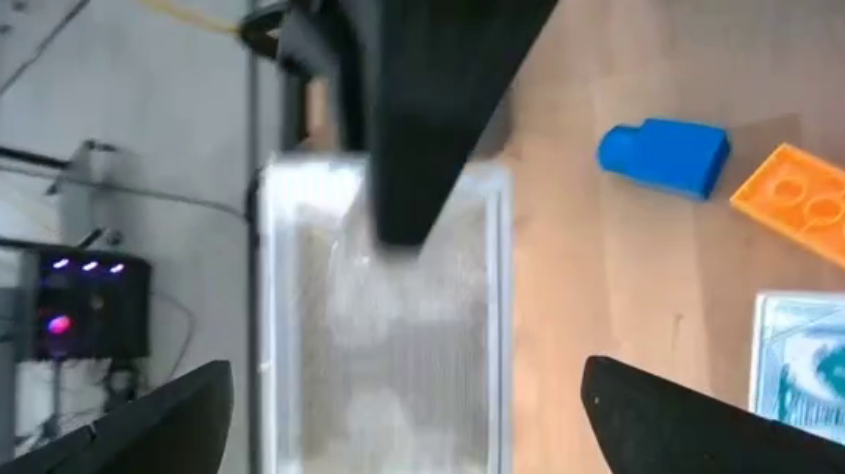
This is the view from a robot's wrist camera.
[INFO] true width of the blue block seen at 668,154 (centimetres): 3.4
